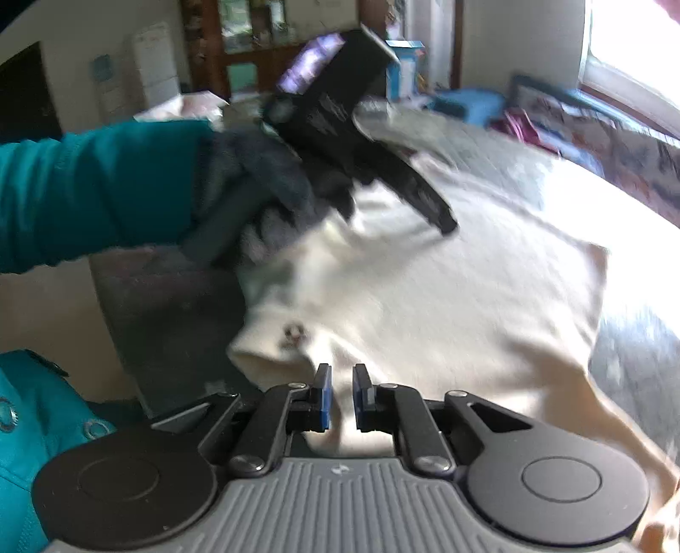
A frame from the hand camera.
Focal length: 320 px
(1) If you measured from the camera, would the spot at pixel (224, 296) or the spot at pixel (178, 165) be closer? Answer in a sentence.
Solution: Weighing the spot at pixel (224, 296) against the spot at pixel (178, 165) for camera distance, the nearer is the spot at pixel (178, 165).
(2) What's the z-distance of the spot at pixel (480, 255) from the camera? I need it in centimetres. Tell me briefly.
Solution: The spot at pixel (480, 255) sits 26.8 centimeters from the camera.
(3) Work out whether the spot at pixel (236, 311) or the spot at pixel (434, 134) is the more distant one. Answer in a sentence.
Solution: From the camera's viewpoint, the farther of the spot at pixel (236, 311) and the spot at pixel (434, 134) is the spot at pixel (434, 134).
(4) Measure the straight-line distance from the spot at pixel (236, 311) to the spot at pixel (344, 495). I need it in centimetres. Answer in a sentence.
Solution: From the spot at pixel (236, 311) to the spot at pixel (344, 495) it is 21.1 centimeters.
(5) distance camera the spot at pixel (533, 87)
I need it in centimetres. Answer in a sentence.
Solution: Along the camera's viewing axis, the spot at pixel (533, 87) is 127.1 centimeters out.
(6) What distance is the spot at pixel (344, 495) from the camera at? I need it in centimetres. Answer in a sentence.
Solution: In this image, the depth of the spot at pixel (344, 495) is roughly 4.9 centimeters.
(7) Give an estimate of the distance between the spot at pixel (480, 255) and the spot at pixel (533, 87). I need it in centimetres. Reply in plain English.
Solution: Straight-line distance, the spot at pixel (480, 255) to the spot at pixel (533, 87): 180.9 centimeters.
